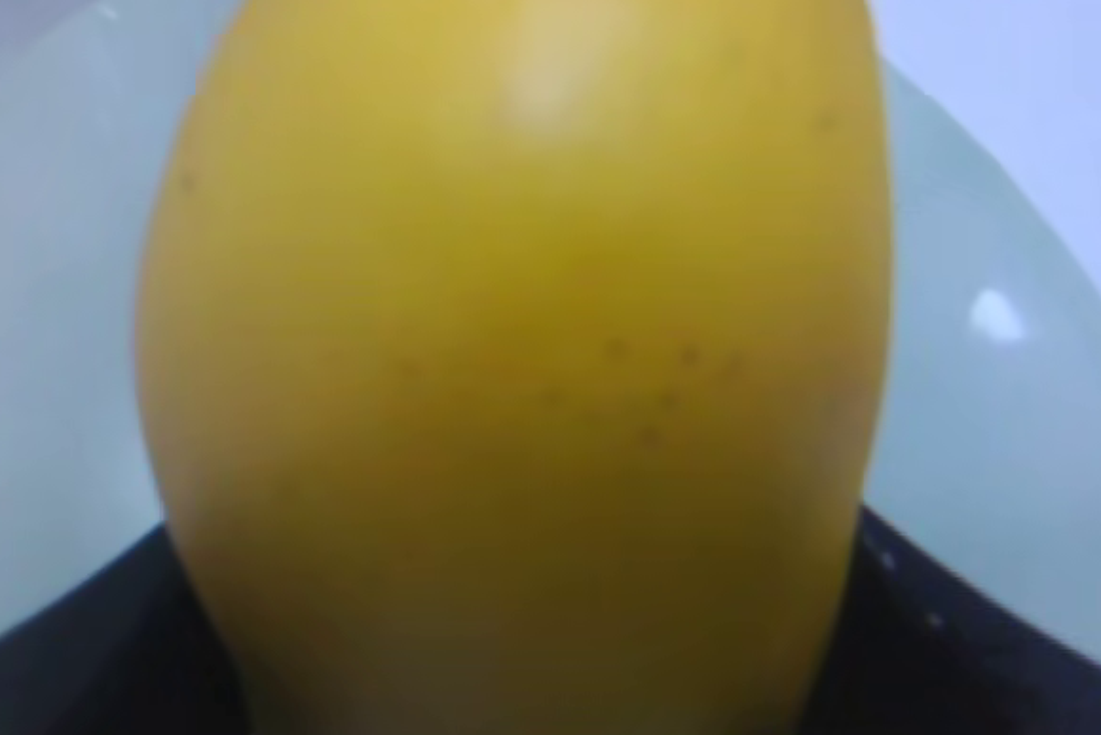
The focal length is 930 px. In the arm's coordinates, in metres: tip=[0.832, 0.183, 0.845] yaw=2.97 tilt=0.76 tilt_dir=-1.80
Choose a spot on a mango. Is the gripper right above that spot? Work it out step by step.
Mango: at (517, 308)
Where the gripper would land: (520, 549)
Offset right in the picture: about -0.004 m
Offset up in the picture: about 0.008 m
Picture right, in the arm's axes = (cos(yaw), sin(yaw)) = (cos(2.97), sin(2.97)) = (-0.985, 0.171)
Picture up, in the arm's axes = (-sin(yaw), cos(yaw)) = (-0.171, -0.985)
Move = offset right * picture right + offset up * picture up = -0.004 * (-0.985, 0.171) + 0.008 * (-0.171, -0.985) = (0.003, -0.009) m
Target = tip + move = (0.832, 0.183) + (0.003, -0.009) = (0.835, 0.174) m
Distance to move = sqrt(0.003^2 + (-0.009)^2) = 0.009 m
Lined up (within 0.02 m)? 0.009 < 0.02, so yes
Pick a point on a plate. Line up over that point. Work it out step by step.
Plate: at (27, 327)
Where the gripper would land: (520, 549)
Offset right in the picture: about -0.079 m
Offset up in the picture: about 0.037 m
Picture right, in the arm's axes = (cos(yaw), sin(yaw)) = (cos(2.97), sin(2.97)) = (-0.985, 0.171)
Picture up, in the arm's axes = (-sin(yaw), cos(yaw)) = (-0.171, -0.985)
Move = offset right * picture right + offset up * picture up = -0.079 * (-0.985, 0.171) + 0.037 * (-0.171, -0.985) = (0.071, -0.050) m
Target = tip + move = (0.832, 0.183) + (0.071, -0.050) = (0.903, 0.133) m
Distance to move = sqrt(0.071^2 + (-0.050)^2) = 0.087 m
Lined up to begin with (within 0.02 m)? 0.087 >= 0.02, so no
